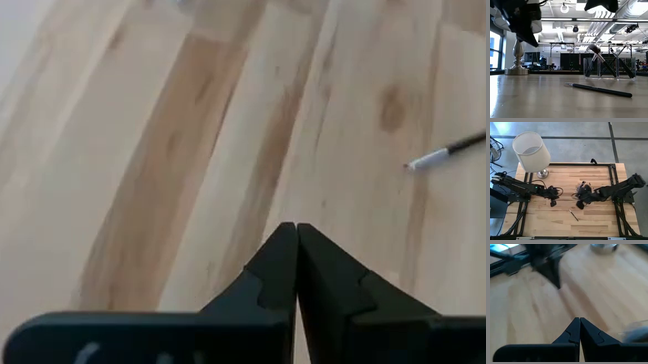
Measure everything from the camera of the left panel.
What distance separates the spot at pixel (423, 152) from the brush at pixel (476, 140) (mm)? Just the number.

45

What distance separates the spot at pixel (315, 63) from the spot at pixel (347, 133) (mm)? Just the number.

56

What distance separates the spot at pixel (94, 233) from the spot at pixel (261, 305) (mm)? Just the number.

164

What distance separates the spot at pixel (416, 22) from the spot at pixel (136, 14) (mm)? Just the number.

212

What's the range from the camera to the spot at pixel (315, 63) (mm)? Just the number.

250

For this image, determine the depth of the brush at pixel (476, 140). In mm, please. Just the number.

245

